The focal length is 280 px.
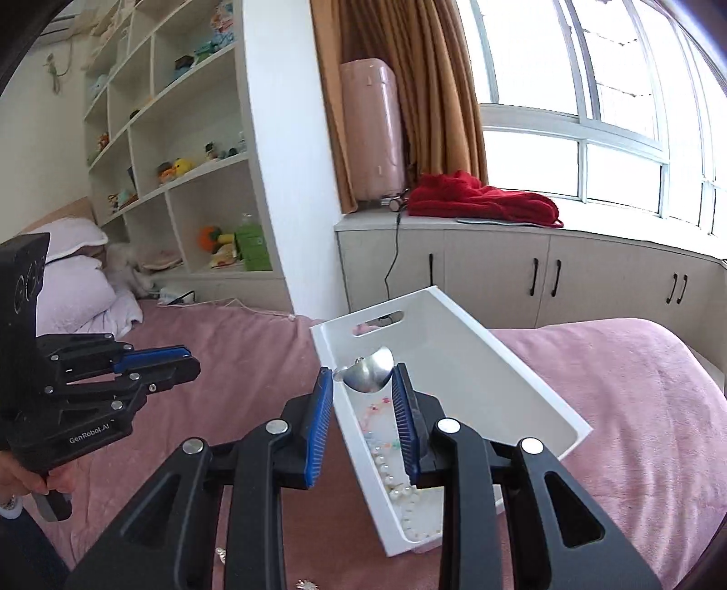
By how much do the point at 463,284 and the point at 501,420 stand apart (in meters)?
0.671

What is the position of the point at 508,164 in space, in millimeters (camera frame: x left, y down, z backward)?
(-733, -694, -1146)

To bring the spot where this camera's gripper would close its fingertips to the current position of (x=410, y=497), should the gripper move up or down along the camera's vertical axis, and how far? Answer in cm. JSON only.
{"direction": "down", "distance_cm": 16.6}

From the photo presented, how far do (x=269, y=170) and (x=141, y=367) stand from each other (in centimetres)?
55.0

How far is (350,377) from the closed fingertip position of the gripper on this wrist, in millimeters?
14

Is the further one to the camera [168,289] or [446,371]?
[168,289]

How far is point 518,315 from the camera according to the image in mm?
875

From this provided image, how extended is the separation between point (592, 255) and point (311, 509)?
3.269 feet

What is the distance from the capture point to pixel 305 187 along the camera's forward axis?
718 millimetres

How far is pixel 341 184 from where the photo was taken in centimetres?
92.1

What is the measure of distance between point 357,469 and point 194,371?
0.453 feet

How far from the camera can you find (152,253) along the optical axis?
2.980 ft

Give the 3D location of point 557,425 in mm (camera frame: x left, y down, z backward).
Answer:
(-167, 106, -180)

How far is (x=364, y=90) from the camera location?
0.801m

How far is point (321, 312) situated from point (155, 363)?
719mm

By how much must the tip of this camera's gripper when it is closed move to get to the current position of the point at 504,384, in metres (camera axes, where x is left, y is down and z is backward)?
(-0.145, 0.049, -0.125)

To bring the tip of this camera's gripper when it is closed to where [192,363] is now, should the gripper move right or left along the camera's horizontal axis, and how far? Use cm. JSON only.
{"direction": "left", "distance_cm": 11.5}

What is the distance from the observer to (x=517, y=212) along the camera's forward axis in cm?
73.7

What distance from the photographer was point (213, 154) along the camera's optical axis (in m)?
0.656

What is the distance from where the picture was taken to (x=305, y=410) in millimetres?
92

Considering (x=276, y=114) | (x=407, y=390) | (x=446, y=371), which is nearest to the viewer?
(x=407, y=390)

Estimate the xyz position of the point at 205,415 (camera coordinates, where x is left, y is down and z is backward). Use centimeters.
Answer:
(24.8, 17.9, -36.2)

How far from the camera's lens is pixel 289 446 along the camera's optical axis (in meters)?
0.075

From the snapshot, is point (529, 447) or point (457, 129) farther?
point (457, 129)

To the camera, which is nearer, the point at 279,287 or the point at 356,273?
the point at 279,287

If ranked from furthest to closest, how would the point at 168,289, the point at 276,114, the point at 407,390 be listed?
the point at 168,289, the point at 276,114, the point at 407,390

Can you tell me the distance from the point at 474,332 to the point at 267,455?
0.893ft
